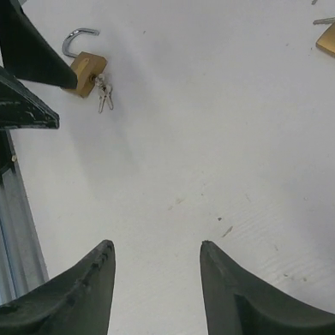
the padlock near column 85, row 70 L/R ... Left
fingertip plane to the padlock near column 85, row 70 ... 382 millimetres
